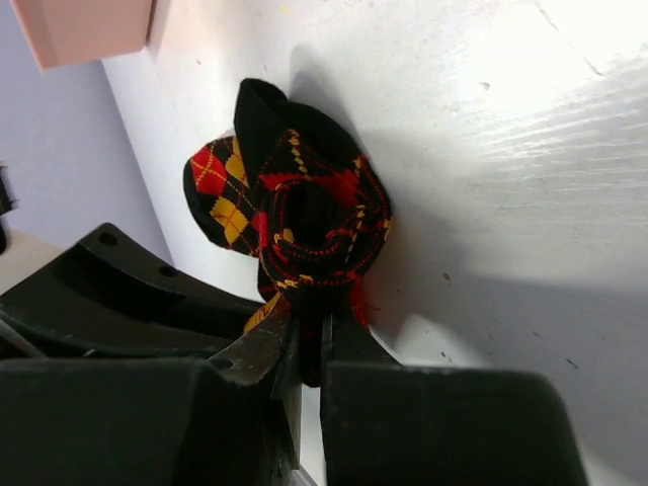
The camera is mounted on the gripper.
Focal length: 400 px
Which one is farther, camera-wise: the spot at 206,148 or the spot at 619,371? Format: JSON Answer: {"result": "spot at 206,148"}
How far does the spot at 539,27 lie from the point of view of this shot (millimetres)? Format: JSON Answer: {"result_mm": 77}
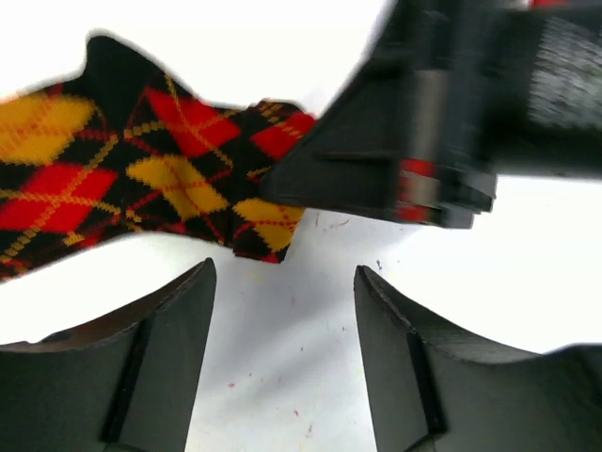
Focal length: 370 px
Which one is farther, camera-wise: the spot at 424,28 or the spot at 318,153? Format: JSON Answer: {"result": "spot at 318,153"}
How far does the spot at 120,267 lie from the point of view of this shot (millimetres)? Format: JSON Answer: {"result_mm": 189}
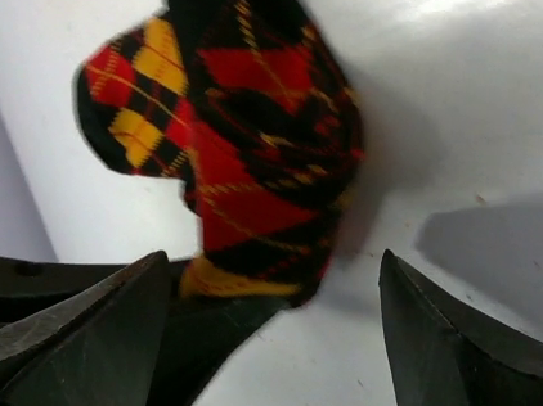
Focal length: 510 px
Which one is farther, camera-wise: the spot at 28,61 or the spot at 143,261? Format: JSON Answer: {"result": "spot at 28,61"}
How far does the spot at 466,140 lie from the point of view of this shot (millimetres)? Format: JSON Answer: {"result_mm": 127}
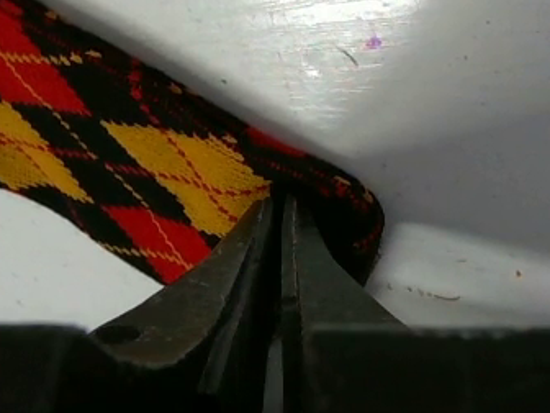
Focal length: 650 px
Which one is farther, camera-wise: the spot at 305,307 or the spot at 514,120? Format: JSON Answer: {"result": "spot at 514,120"}
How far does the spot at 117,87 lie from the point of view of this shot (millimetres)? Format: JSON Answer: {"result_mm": 151}
